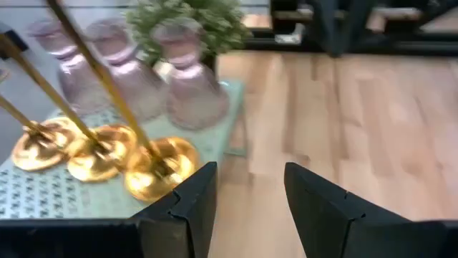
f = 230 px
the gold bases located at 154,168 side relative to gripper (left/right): left
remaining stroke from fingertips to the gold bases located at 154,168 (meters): 0.077
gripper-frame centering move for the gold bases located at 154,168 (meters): left by 0.076; down by 0.042
